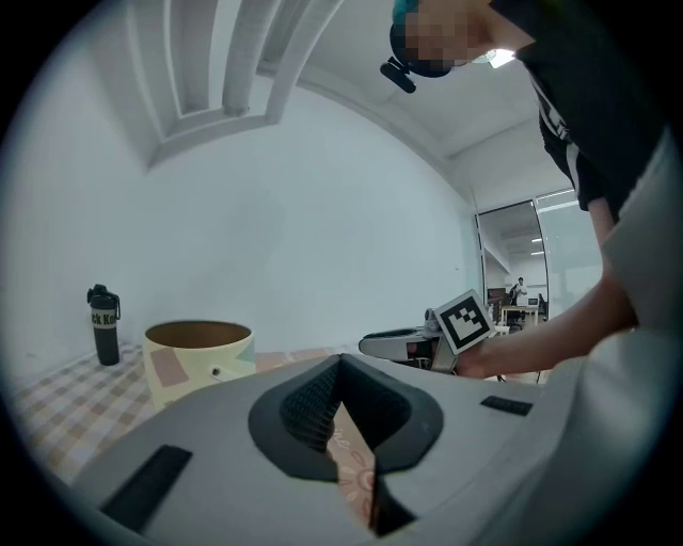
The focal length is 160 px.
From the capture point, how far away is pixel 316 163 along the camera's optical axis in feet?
2.48

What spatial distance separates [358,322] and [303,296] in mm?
315

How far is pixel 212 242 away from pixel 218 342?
0.42 m

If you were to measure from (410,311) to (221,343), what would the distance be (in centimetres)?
102.8

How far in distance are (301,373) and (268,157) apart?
0.88m

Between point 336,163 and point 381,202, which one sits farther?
point 381,202

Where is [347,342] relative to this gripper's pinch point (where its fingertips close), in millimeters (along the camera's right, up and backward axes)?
(16, -294, -644)

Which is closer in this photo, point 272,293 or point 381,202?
point 272,293

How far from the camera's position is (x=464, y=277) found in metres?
1.56

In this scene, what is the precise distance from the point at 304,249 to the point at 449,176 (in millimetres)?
2404

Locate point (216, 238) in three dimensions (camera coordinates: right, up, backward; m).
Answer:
(-0.480, 0.130, -0.512)

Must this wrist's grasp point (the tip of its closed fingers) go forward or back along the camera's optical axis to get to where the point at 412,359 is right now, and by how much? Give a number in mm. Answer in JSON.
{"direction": "forward", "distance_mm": 98}

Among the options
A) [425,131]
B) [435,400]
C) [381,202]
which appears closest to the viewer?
[435,400]

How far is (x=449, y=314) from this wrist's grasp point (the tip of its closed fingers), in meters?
0.15

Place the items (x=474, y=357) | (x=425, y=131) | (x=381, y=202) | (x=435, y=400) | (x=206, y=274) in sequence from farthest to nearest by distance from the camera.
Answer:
(x=425, y=131) → (x=381, y=202) → (x=206, y=274) → (x=474, y=357) → (x=435, y=400)

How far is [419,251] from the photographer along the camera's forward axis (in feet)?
3.69

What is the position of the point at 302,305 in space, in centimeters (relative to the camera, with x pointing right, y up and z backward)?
(-17.0, -14.1, -66.3)

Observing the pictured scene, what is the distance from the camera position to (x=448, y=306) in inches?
7.46

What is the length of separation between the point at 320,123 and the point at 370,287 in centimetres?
107.0

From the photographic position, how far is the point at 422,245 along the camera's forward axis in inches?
45.12

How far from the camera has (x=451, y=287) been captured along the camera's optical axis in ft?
4.48

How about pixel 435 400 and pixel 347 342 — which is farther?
pixel 347 342

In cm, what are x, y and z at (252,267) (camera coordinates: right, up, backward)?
(-34.9, 2.1, -57.6)

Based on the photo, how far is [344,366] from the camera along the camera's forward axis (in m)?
0.10

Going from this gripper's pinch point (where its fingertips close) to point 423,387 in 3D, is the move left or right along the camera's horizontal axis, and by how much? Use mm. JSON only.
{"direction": "right", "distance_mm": 28}

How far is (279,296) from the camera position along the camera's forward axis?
61.7 cm

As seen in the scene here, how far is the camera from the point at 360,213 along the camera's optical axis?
2.841ft
